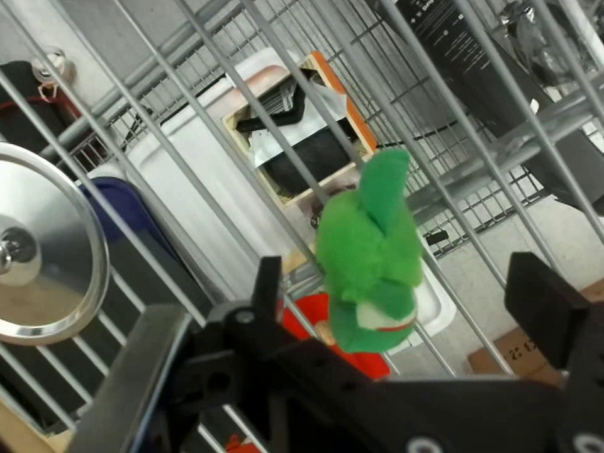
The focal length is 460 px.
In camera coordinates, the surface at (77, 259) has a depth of 212 millimetres.
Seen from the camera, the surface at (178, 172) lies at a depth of 641 millimetres.
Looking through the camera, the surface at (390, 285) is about 164 millimetres away.
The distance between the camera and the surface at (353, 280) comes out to 164 millimetres.
